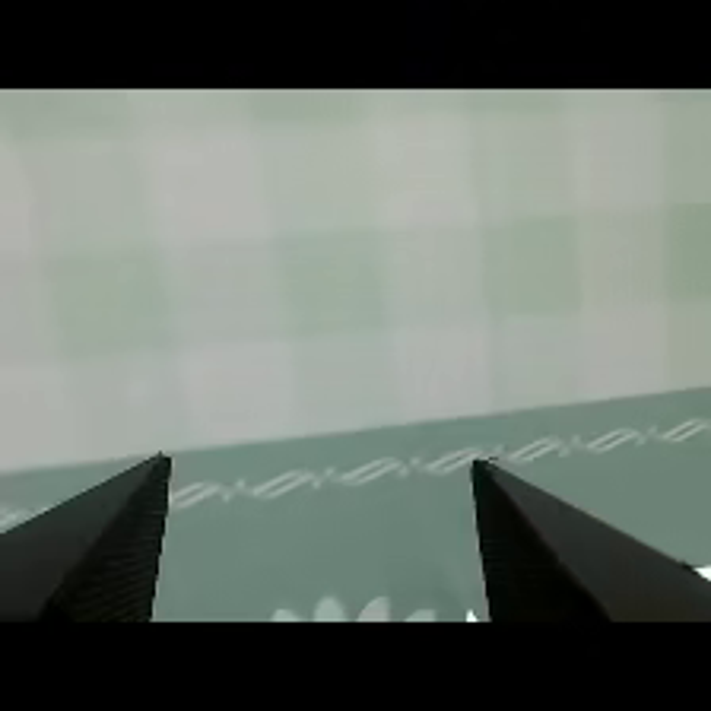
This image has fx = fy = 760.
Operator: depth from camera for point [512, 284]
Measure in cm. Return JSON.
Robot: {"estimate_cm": 29.5}
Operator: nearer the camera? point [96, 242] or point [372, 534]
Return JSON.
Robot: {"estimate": "point [96, 242]"}
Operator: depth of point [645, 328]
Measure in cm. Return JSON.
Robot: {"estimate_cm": 31.3}
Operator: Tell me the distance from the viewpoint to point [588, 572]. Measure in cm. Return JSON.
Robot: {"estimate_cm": 8.2}
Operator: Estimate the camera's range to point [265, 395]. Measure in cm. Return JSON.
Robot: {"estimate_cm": 28.3}
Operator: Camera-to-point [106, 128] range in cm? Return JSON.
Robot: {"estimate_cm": 25.2}
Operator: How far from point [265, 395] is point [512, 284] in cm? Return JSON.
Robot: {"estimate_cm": 10.5}
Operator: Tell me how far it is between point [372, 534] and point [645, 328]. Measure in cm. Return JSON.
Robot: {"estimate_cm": 14.0}
